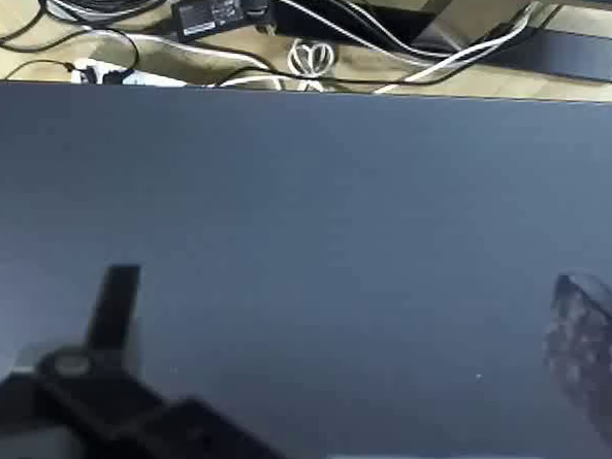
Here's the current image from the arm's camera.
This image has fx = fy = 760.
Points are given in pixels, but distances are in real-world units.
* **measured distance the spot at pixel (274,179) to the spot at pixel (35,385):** 39 centimetres
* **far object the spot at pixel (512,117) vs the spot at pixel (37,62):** the spot at pixel (37,62)
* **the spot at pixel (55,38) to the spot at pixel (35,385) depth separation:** 128 centimetres
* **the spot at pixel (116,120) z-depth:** 49 centimetres
